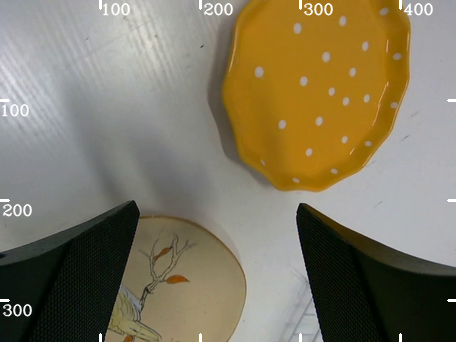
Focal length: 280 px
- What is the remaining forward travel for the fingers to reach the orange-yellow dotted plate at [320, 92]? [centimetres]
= 13.1
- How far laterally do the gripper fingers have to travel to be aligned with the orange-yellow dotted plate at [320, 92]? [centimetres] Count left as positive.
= -8.8
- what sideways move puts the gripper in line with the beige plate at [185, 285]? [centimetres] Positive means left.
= +3.2
